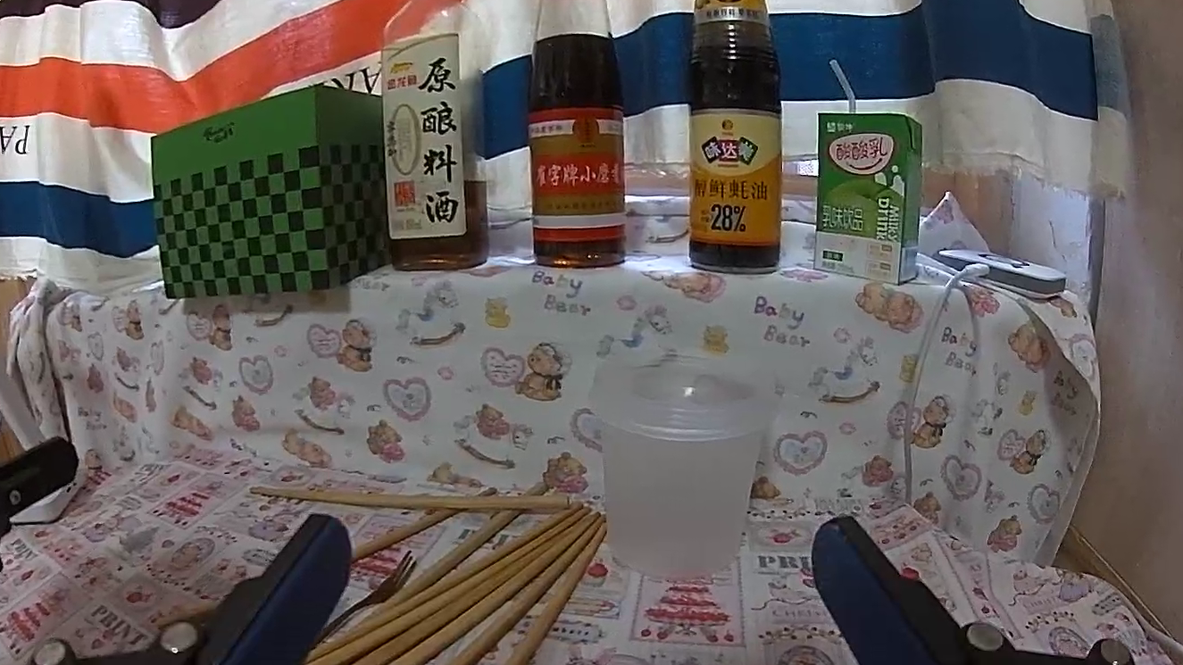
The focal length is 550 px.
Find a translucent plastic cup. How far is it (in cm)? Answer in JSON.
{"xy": [681, 473], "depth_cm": 24.4}
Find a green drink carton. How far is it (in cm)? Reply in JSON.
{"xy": [869, 196], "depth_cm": 29.8}
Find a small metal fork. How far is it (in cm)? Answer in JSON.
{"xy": [379, 593], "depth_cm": 25.2}
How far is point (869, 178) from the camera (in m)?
0.295
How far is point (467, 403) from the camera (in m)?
0.354
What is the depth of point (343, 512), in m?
0.329
